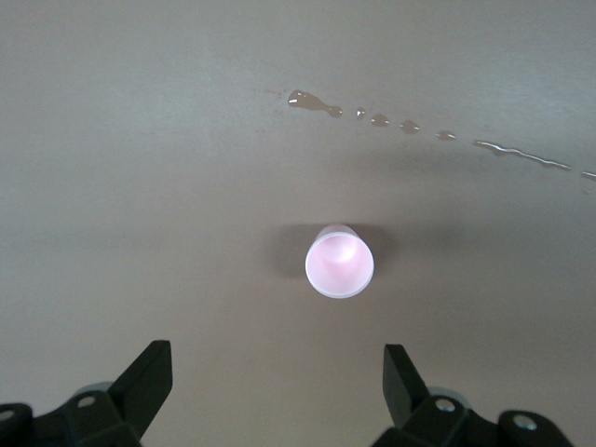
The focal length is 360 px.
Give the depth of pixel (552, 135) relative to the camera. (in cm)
43.7cm
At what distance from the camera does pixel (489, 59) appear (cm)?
42.0cm
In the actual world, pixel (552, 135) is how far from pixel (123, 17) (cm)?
54.1cm
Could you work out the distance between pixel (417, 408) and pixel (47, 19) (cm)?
56.9cm
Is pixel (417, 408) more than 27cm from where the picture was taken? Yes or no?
no
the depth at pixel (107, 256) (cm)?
51.5cm
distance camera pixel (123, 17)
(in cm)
43.2cm
